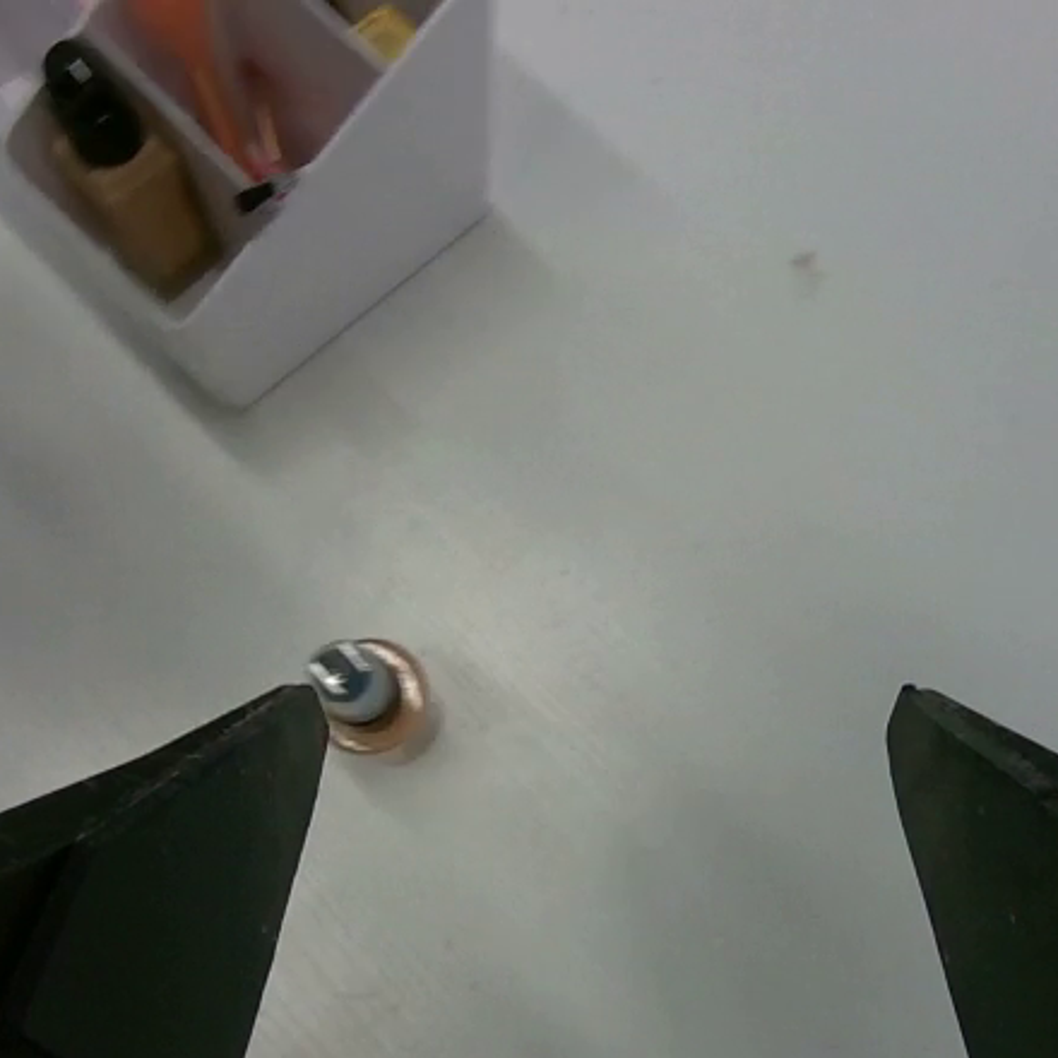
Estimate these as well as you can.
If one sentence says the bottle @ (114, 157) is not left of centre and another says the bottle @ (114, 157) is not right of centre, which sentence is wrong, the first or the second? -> the first
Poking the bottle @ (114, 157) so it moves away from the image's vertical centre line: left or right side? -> right
